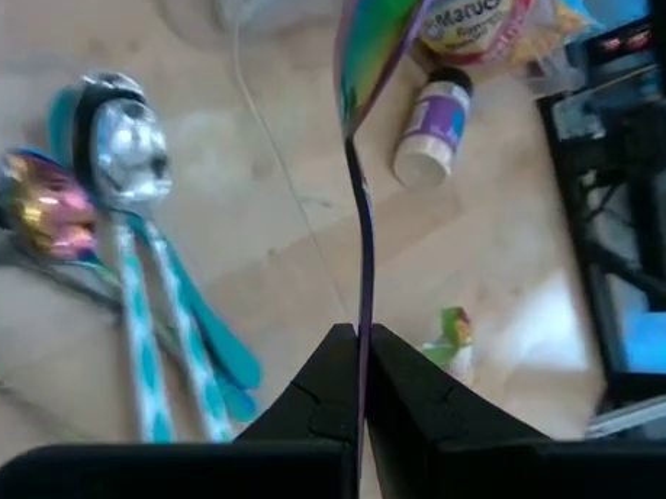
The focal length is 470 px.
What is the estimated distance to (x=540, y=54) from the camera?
42.2 centimetres

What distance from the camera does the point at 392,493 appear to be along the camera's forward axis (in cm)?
7.8

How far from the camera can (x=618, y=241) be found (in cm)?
84.9

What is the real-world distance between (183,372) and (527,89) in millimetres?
607

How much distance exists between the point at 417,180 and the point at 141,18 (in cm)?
23.9

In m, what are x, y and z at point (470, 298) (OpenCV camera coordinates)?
(0.136, 0.048, 0.471)

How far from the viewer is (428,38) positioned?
0.426 m

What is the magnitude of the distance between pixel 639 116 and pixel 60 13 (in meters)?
0.669

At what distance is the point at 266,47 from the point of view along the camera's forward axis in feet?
1.028

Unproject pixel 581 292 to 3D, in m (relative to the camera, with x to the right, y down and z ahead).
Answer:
(0.368, 0.064, 0.712)

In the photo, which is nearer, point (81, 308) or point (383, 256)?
point (81, 308)

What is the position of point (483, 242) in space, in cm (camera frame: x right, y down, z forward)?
(15.9, -0.7, 50.6)

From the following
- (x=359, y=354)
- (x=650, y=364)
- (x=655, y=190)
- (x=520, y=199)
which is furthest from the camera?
(x=655, y=190)

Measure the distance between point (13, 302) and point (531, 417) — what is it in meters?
0.530

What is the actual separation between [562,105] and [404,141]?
41.3cm

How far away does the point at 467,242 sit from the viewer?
18.89 inches

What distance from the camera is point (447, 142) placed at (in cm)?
38.4

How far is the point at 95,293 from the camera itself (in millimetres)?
207

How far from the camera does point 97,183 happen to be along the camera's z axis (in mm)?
203

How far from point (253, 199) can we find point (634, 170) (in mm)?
585

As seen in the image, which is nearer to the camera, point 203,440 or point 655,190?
point 203,440

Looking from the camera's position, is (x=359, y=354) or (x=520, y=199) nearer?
(x=359, y=354)

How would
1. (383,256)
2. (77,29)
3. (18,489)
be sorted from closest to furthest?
(18,489) → (77,29) → (383,256)
